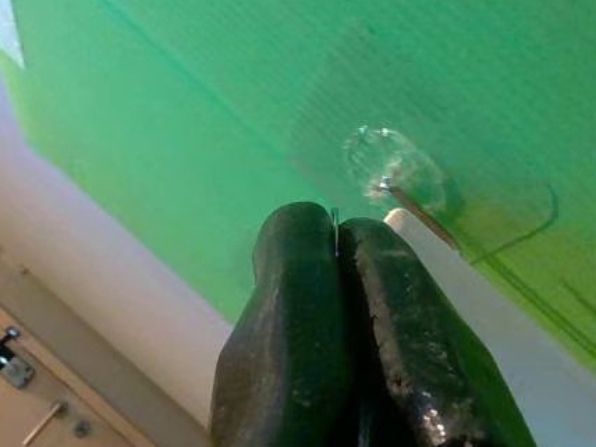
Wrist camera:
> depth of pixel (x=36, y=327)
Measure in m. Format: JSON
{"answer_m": 0.949}
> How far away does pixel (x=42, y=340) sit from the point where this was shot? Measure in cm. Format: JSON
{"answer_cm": 94.8}
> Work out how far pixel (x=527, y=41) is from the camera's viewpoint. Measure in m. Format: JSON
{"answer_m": 0.114}
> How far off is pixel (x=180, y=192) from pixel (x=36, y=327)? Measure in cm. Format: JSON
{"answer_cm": 81.9}
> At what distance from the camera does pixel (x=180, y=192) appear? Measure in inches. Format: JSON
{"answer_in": 10.0}
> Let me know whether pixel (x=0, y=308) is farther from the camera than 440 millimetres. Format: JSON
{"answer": true}
